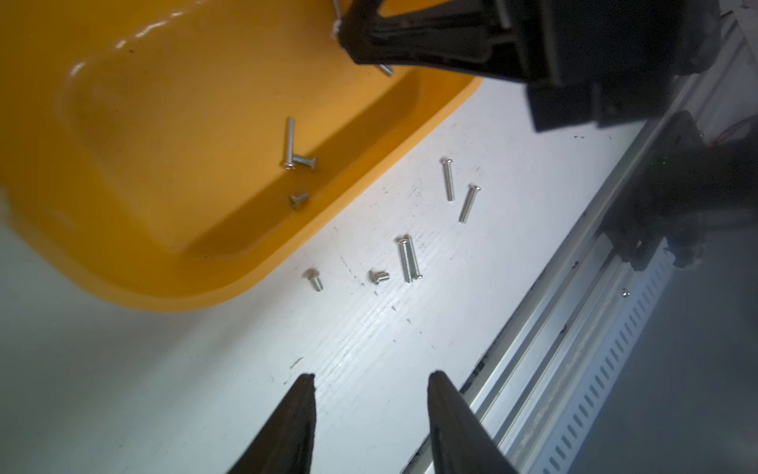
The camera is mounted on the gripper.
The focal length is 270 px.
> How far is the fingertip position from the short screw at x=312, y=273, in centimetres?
10.2cm.
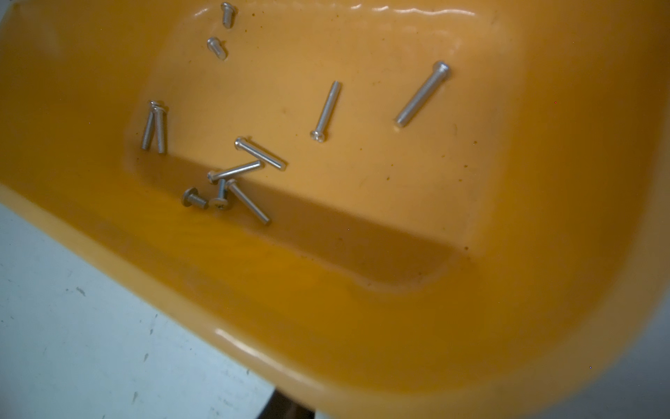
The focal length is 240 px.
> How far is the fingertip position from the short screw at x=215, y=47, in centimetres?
18.4cm.
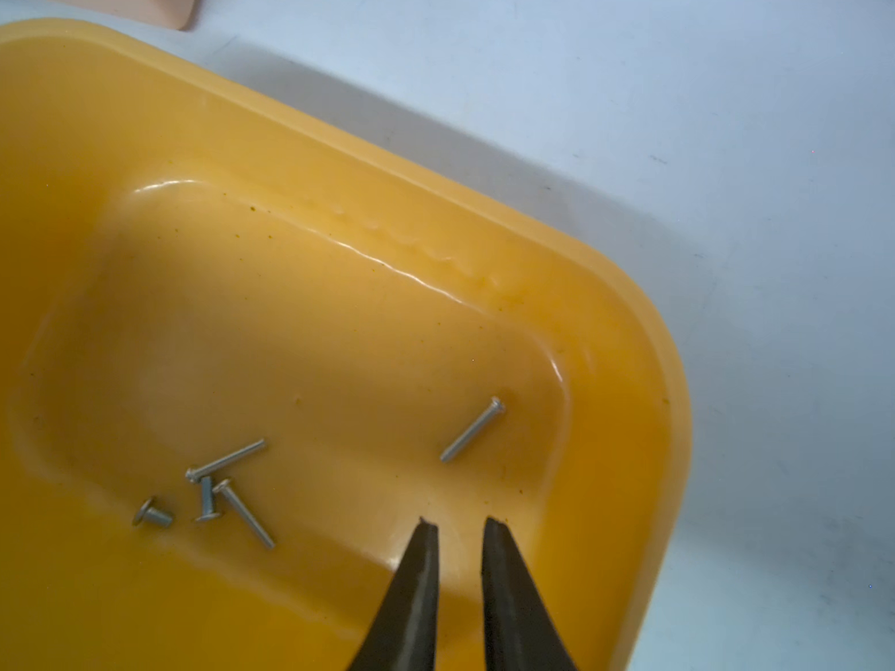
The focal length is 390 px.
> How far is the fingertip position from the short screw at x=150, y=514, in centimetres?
13.9cm.
